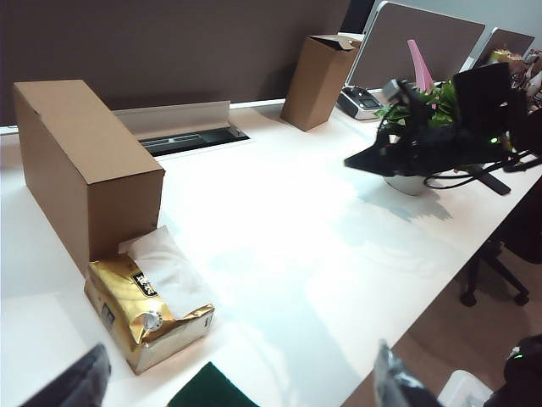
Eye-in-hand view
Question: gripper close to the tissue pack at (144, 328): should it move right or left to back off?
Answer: right

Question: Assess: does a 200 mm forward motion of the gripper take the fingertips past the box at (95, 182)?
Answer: no

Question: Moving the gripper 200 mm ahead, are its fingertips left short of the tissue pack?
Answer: yes

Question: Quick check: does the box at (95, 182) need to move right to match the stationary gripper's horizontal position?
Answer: yes

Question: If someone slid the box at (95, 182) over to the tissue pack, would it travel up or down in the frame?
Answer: down

